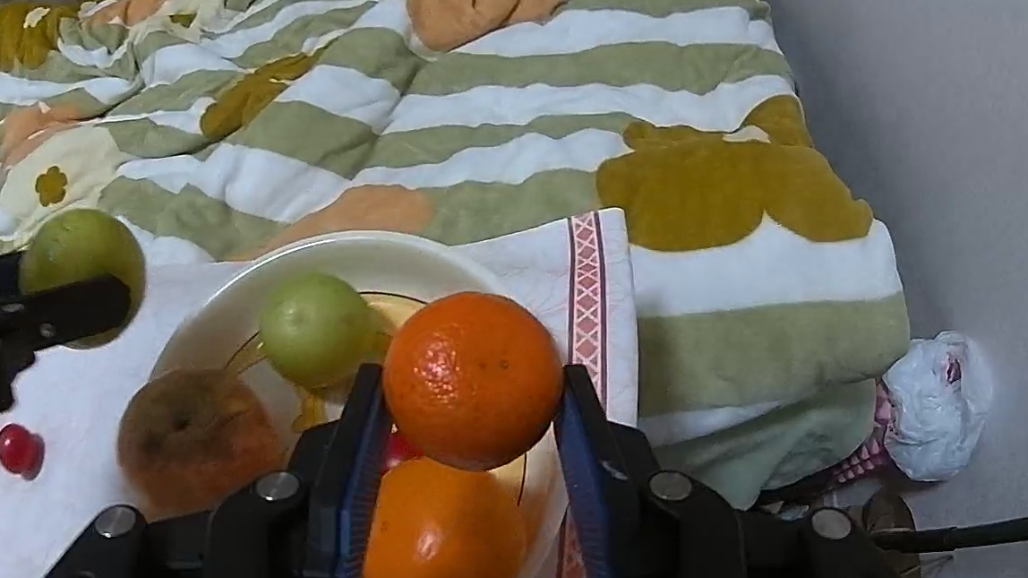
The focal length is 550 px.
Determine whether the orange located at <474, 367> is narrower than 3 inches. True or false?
True
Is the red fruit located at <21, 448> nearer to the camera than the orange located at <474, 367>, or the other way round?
The orange
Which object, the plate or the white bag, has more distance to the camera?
The white bag
